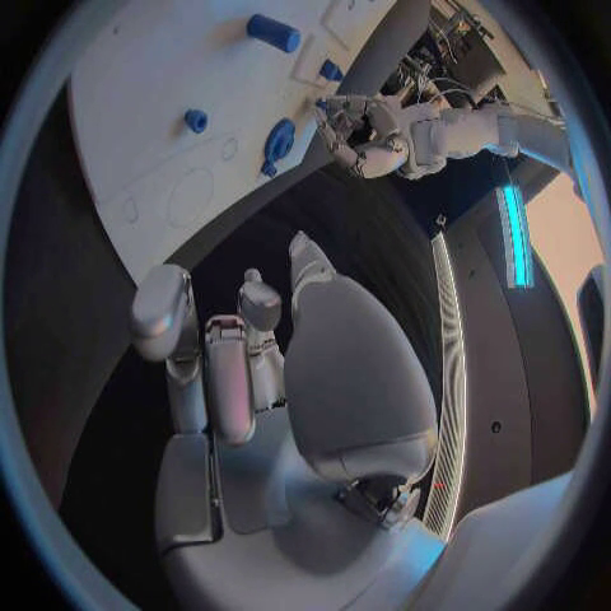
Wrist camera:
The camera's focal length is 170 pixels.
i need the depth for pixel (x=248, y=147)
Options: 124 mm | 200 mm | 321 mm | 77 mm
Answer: 200 mm
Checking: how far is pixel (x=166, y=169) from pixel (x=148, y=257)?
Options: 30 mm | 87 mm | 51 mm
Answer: 87 mm
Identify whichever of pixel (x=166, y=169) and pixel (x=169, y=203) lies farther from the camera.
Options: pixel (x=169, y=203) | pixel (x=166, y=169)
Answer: pixel (x=169, y=203)
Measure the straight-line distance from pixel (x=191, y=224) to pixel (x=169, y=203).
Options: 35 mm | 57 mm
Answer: 57 mm
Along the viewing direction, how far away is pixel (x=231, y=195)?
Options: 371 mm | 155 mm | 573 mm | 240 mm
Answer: 240 mm
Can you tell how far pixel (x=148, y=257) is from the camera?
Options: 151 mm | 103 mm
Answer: 151 mm
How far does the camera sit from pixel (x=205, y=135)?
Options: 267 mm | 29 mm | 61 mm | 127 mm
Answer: 127 mm
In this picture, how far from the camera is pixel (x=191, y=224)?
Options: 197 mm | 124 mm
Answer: 197 mm
